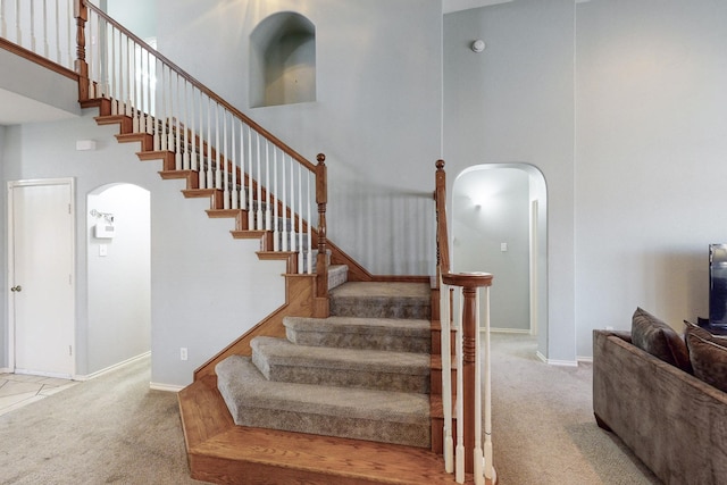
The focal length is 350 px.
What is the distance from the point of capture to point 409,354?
97.5 inches

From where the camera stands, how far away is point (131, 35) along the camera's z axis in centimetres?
333

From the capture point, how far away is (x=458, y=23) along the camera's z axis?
4.00 m

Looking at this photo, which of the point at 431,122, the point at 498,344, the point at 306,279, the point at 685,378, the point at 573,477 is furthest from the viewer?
the point at 498,344

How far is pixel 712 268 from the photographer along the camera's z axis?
11.3ft

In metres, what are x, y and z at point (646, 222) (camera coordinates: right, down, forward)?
(3.13, -0.23, 3.87)

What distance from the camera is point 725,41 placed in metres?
3.76

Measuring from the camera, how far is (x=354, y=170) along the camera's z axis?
384cm

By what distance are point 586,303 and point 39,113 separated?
596cm

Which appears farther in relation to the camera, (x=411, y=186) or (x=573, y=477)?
(x=411, y=186)

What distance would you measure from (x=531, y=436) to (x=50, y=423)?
3.60 metres

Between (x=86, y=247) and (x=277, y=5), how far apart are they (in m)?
3.35

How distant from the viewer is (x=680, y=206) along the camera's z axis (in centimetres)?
382

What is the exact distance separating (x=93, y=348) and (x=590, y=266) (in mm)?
5445

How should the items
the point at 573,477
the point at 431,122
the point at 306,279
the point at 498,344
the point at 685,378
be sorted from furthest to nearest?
the point at 498,344 > the point at 431,122 > the point at 306,279 > the point at 573,477 > the point at 685,378

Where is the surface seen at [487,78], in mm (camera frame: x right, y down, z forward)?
(1395, -1835, 3936)

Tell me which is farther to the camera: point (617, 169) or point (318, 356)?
point (617, 169)

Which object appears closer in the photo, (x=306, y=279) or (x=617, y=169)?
(x=306, y=279)

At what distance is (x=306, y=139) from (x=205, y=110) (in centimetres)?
118

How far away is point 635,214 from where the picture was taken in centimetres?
389

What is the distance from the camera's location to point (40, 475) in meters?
2.10

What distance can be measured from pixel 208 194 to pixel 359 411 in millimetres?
2325

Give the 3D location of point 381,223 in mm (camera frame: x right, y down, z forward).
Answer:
(190, -208, 3785)
